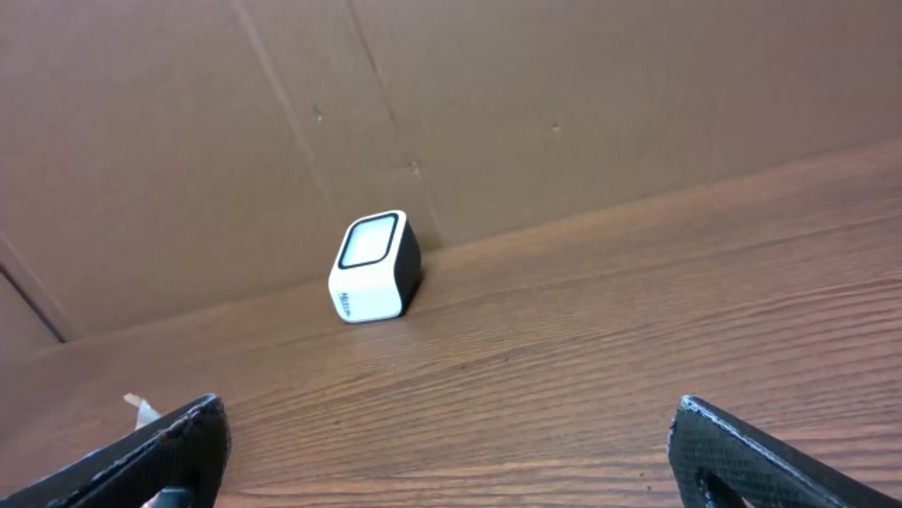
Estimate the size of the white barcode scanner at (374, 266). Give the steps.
Actual size ≈ 11.0 cm
Edge pixels: (332, 272), (420, 260)
Size in pixels = √((420 - 332)² + (272 - 260)²) = 89 px
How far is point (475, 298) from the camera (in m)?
0.507
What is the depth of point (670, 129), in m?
0.545
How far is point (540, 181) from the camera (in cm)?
60.2
